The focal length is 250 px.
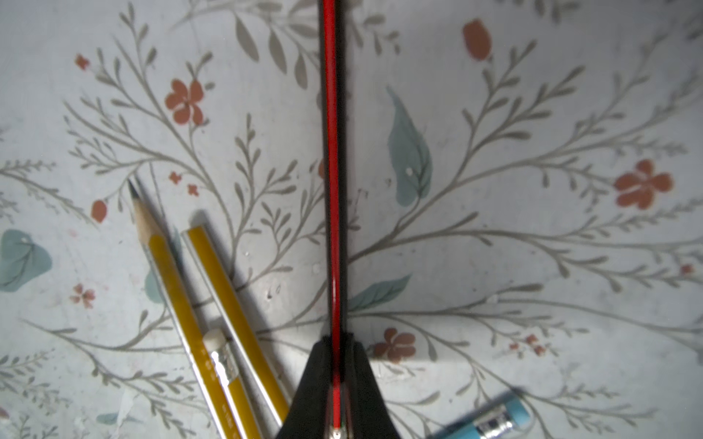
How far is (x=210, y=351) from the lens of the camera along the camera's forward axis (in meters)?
0.09

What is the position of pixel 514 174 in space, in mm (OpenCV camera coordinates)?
(53, -11, 74)

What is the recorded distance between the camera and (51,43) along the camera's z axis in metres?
0.07

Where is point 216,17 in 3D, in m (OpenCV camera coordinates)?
(-0.035, -0.052, 0.069)

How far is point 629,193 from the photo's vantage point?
0.240 ft

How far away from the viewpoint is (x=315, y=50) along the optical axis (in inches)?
2.72

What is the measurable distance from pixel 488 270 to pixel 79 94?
0.14 metres

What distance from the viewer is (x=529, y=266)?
0.08 metres

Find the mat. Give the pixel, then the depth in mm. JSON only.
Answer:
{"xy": [494, 114], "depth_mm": 70}

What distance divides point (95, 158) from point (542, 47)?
140 mm

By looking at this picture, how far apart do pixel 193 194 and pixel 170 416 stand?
0.10 m

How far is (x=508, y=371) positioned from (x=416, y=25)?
0.12 meters

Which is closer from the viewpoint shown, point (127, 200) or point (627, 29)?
point (627, 29)

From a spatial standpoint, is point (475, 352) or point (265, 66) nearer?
point (265, 66)

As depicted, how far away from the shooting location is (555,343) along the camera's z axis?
3.50 inches

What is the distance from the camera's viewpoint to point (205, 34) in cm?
7.0

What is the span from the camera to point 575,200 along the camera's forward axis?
0.07 metres

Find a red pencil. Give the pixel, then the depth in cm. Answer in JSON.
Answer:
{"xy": [334, 151], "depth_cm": 7.5}
